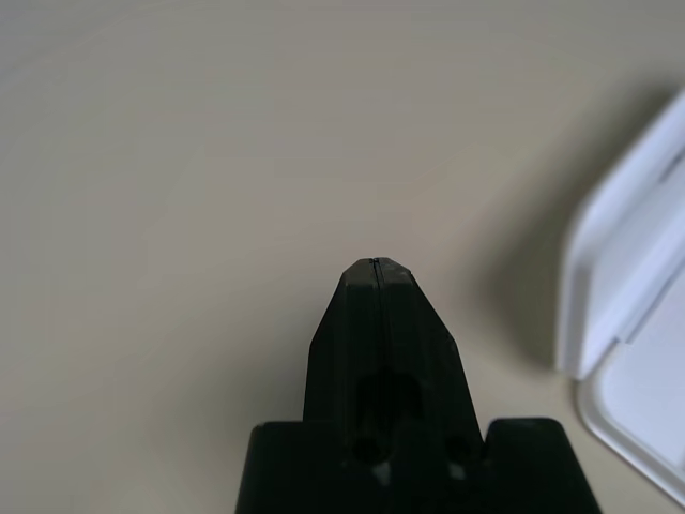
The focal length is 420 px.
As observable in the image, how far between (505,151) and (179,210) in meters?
0.181

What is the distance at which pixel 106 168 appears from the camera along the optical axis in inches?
9.58

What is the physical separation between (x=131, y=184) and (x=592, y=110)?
0.270 metres

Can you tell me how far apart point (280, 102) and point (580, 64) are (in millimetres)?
192

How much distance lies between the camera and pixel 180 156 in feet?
0.803

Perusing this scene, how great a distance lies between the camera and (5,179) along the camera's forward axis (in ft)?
0.800

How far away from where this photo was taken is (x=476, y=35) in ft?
0.931

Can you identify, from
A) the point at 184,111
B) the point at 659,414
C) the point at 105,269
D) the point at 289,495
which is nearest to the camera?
the point at 289,495

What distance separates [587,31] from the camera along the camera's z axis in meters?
0.282

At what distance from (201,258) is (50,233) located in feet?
0.284

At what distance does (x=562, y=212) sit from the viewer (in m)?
0.213

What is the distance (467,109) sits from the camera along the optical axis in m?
0.250

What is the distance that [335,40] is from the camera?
0.948 feet

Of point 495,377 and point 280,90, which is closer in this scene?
point 495,377

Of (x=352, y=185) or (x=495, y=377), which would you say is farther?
(x=352, y=185)

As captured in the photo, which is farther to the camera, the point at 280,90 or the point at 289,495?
the point at 280,90

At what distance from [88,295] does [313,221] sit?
0.115m

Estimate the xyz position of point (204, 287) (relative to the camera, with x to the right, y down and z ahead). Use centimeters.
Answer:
(-6.6, 1.4, 20.3)

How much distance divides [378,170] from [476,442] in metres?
0.185

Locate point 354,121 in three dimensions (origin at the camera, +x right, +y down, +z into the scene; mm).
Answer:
(7, -81, 250)

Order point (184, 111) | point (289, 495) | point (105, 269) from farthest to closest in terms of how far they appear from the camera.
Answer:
point (184, 111)
point (105, 269)
point (289, 495)

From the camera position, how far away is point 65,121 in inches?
10.42

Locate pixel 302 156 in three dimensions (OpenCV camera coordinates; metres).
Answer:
(-0.023, -0.058, 0.239)
